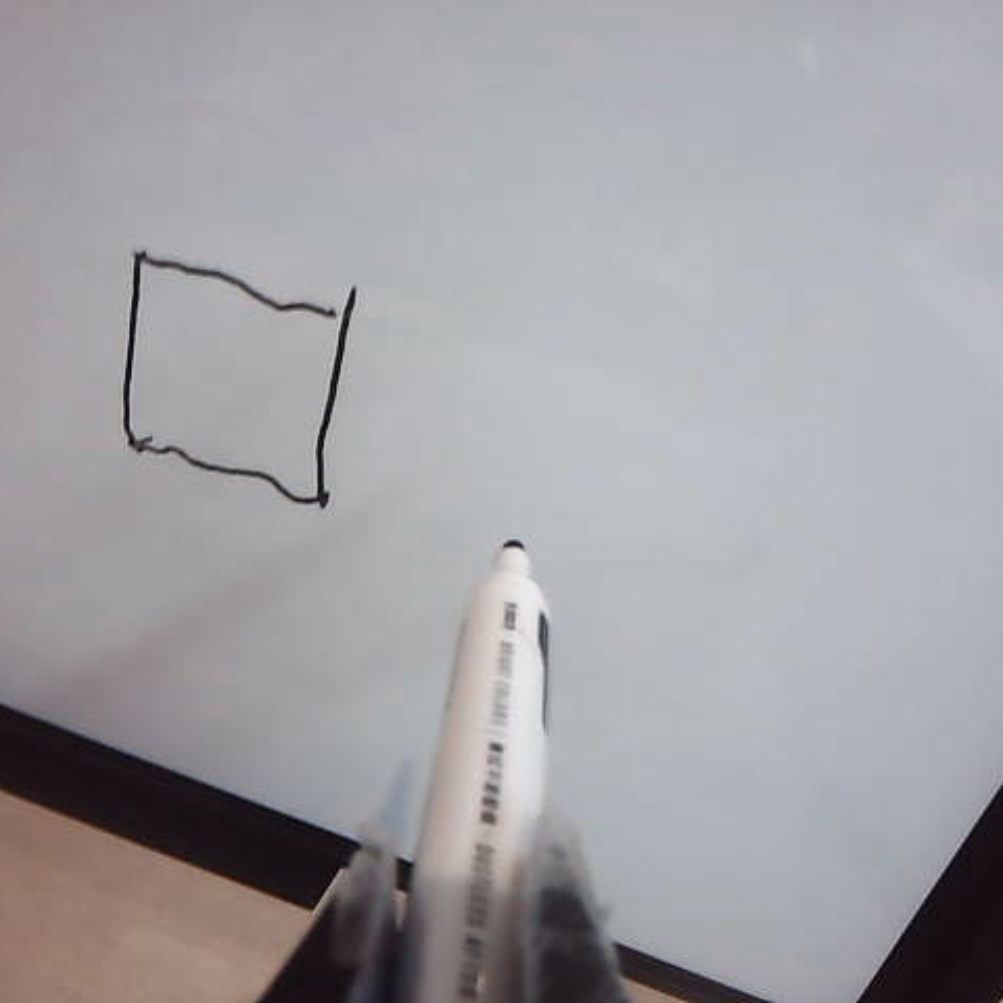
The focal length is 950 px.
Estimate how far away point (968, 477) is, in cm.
28.3
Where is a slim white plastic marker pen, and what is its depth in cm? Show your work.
Pixel: (487, 782)
Edge pixels: (432, 768), (544, 783)
Span in pixels = sqrt((544 - 432)**2 + (783 - 768)**2) = 113 px
True span ~ 1.3 cm
Distance = focal length * true span / span in pixels = 950 * 1.3 / 113 = 10.9 cm
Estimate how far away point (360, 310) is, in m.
0.304
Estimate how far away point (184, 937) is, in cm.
105.4
